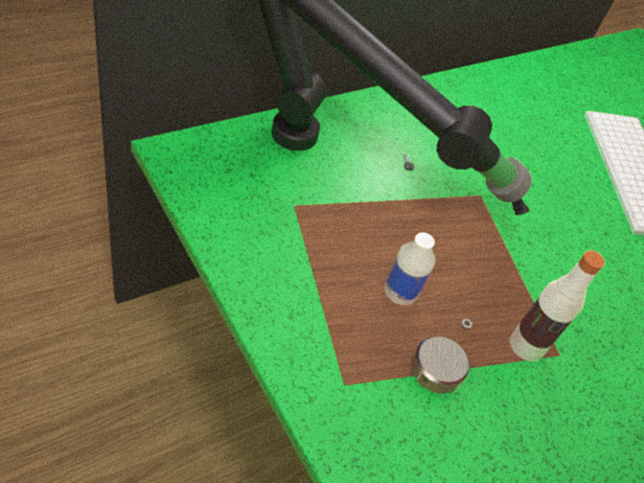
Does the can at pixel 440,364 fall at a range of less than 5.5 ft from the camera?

yes

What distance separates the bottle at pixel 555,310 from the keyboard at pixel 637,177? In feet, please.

1.9 ft

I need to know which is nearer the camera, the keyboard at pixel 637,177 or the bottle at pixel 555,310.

the bottle

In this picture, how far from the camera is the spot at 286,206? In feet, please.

4.1 ft

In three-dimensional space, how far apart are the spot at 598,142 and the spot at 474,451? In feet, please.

2.7 ft

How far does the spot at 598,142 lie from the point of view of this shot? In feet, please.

5.0 ft

